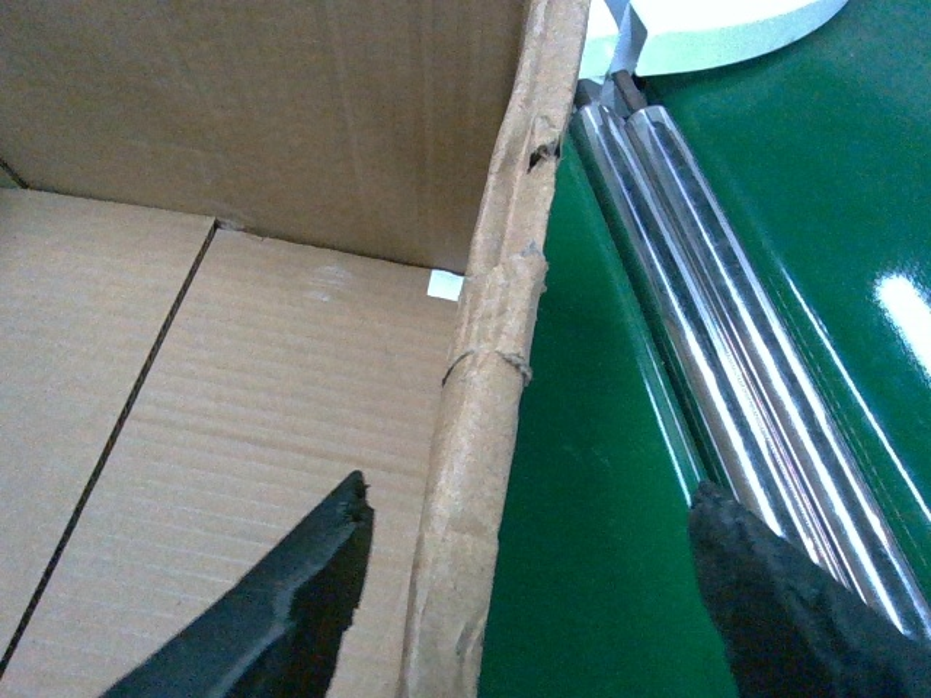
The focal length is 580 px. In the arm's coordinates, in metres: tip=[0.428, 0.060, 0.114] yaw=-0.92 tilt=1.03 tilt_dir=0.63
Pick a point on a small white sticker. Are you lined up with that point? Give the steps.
Small white sticker: at (444, 287)
Where the gripper would land if it went straight down: (478, 600)
Error right in the picture: about -0.021 m
Error up in the picture: about 0.151 m
Picture right, in the arm's axes = (cos(yaw), sin(yaw)) = (cos(-0.92), sin(-0.92)) = (0.606, -0.796)
Picture up, in the arm's axes = (-sin(yaw), cos(yaw)) = (0.796, 0.606)
Move = error right * picture right + error up * picture up = -0.021 * (0.606, -0.796) + 0.151 * (0.796, 0.606) = (0.107, 0.108) m
Target = tip + move = (0.428, 0.060) + (0.107, 0.108) = (0.535, 0.168) m
Distance to move = sqrt(0.107^2 + 0.108^2) = 0.152 m
Lined up (within 0.02 m)? 0.152 >= 0.02, so no
